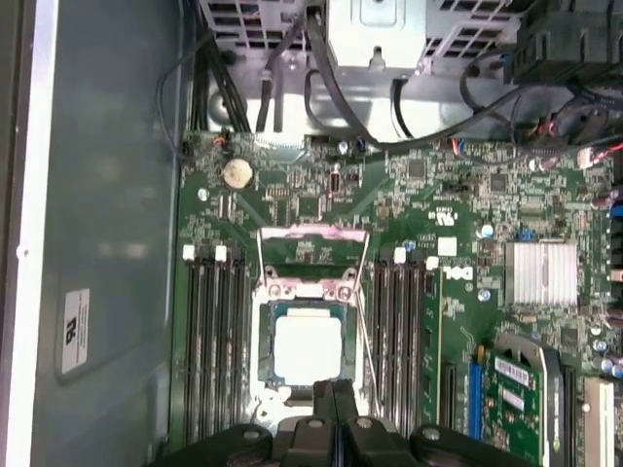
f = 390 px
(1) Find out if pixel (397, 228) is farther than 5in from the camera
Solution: yes
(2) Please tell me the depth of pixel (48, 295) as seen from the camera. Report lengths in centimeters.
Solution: 13.3
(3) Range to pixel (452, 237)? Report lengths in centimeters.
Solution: 26.7
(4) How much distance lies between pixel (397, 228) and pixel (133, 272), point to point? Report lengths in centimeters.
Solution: 16.8
